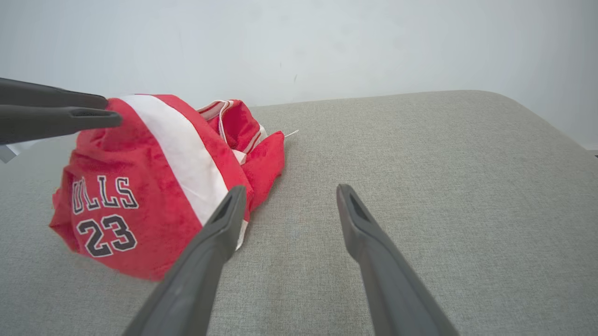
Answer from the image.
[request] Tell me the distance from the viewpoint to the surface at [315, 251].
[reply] About 21.1 cm
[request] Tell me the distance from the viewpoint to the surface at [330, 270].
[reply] About 20.0 cm
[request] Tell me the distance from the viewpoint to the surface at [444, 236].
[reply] About 21.1 cm
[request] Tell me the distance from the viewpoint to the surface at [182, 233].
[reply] About 18.0 cm
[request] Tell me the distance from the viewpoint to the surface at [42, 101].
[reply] About 14.1 cm
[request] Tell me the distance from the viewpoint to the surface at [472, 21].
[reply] About 47.3 cm
